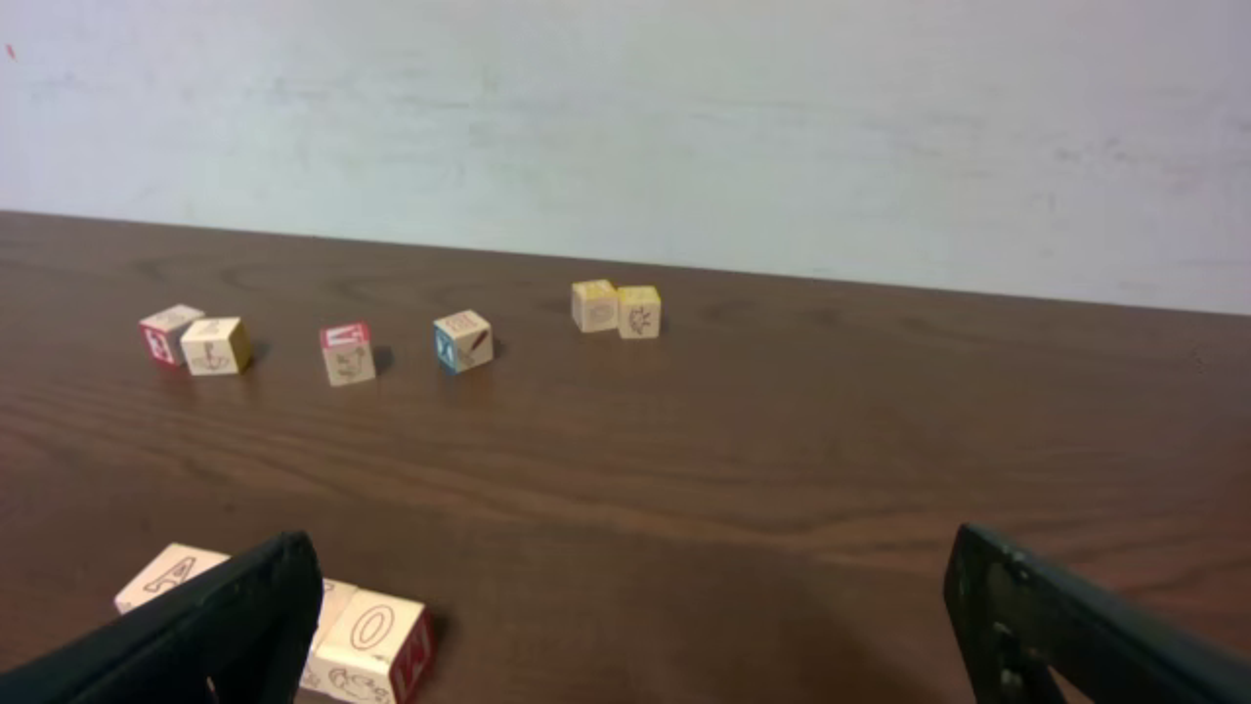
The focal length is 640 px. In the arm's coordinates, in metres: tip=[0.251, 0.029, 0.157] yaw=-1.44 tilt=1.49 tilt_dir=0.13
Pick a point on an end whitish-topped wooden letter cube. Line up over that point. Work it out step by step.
End whitish-topped wooden letter cube: pixel (215, 343)
Where the gripper would land: below the image
Gap right in the image ≈ -0.268 m
Gap up in the image ≈ 0.301 m
Image right, in the arm's axes = (cos(yaw), sin(yaw)) = (cos(-1.44), sin(-1.44)) = (0.130, -0.991)
Image up, in the arm's axes = (-sin(yaw), cos(yaw)) = (0.991, 0.130)
Move = gap right × image right + gap up × image up = -0.268 × (0.130, -0.991) + 0.301 × (0.991, 0.130) = (0.263, 0.305) m
New position = tip + move = (0.251, 0.029) + (0.263, 0.305) = (0.514, 0.334) m
Distance to move = √(0.263² + 0.305²) = 0.403 m
Lined up before moving (within 0.02 m)? 0.403 ≥ 0.02, so no
